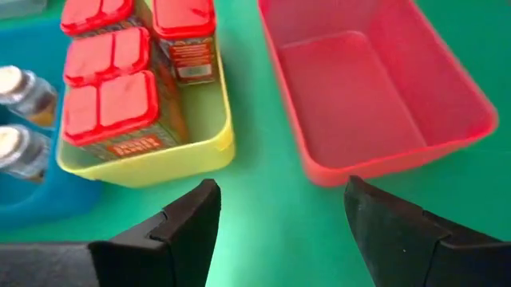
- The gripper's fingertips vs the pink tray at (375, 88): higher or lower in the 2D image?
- lower
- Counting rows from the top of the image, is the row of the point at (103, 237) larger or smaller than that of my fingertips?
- larger
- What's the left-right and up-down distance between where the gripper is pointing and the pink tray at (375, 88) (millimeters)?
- right by 109 millimetres; up by 23 millimetres
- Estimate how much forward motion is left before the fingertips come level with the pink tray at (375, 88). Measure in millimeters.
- 171 millimetres
